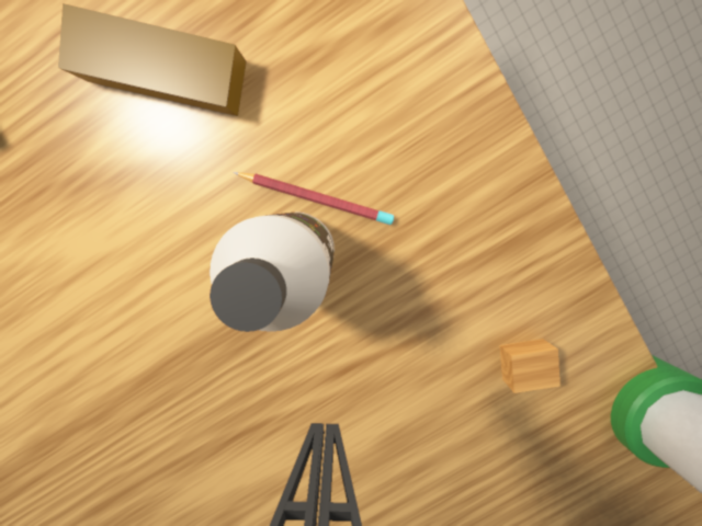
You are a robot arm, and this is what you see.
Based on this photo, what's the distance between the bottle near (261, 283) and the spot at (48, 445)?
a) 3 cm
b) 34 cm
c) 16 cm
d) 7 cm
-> b
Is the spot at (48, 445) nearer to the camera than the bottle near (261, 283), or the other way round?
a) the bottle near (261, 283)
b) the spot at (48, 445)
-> a
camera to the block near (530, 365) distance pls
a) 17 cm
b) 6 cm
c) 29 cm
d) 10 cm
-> c
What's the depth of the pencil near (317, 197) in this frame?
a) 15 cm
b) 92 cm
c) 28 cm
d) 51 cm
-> c
